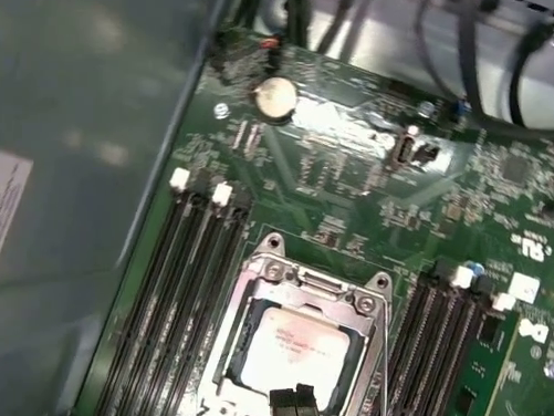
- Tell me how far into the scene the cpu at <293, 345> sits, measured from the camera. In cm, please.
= 20.0
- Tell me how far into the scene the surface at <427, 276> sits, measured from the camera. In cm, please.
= 20.6
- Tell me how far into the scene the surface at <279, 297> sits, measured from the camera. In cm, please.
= 20.3
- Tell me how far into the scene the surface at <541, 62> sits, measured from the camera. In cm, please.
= 23.8
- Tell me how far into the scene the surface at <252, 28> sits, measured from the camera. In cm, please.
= 24.1
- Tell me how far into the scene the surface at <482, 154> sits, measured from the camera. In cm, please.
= 21.9
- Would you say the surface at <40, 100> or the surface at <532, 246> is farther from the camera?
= surface at <532, 246>
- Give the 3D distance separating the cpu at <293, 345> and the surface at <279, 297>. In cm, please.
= 2.3
